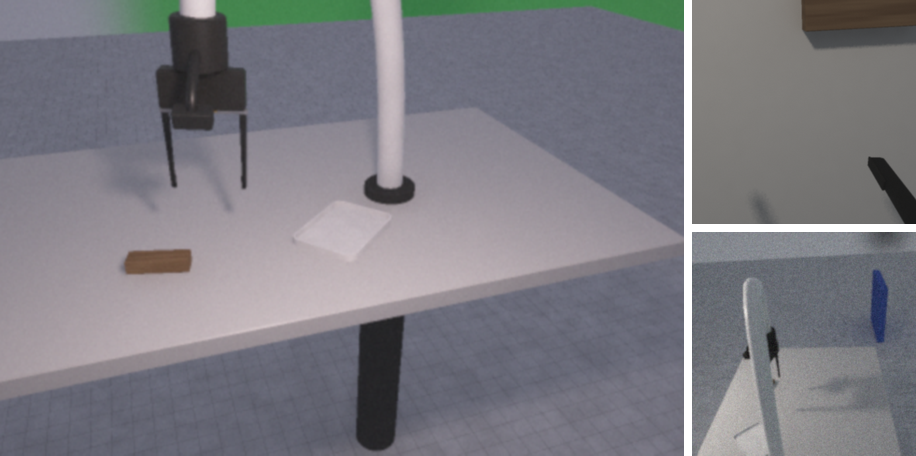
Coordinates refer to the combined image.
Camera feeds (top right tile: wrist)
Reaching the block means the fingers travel 6.3 cm to the right, 7.5 cm up and 7.2 cm forward.
